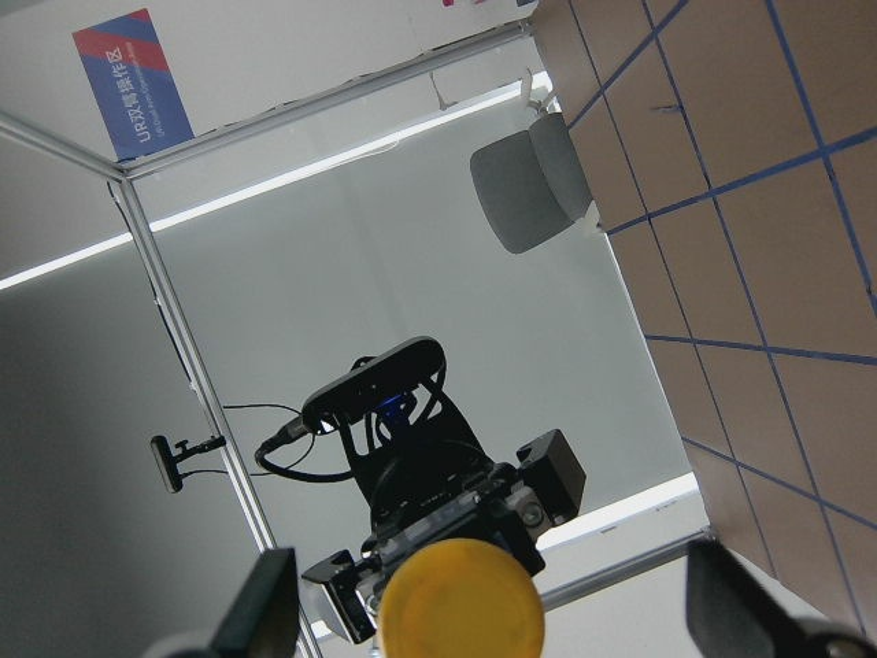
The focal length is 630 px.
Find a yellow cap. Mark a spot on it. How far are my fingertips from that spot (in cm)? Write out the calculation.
Where the fingertips would meet: at (489, 563), depth ≈ 16.0 cm
Yellow cap: at (461, 599), depth ≈ 19.5 cm
Forward = object depth - fingertip depth = 19.5 - 16.0 = 3.5 cm
Right of the fingertips ≈ -0.6 cm
Down from the fingertips ≈ 2.4 cm
Distance = sqrt(forward^2 + right^2 + down^2) = sqrt(3.5^2 + (-0.6)^2 + 2.4^2) = 4.3 cm
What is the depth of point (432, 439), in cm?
35.3
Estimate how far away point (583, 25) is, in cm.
109.7
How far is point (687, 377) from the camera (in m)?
1.258
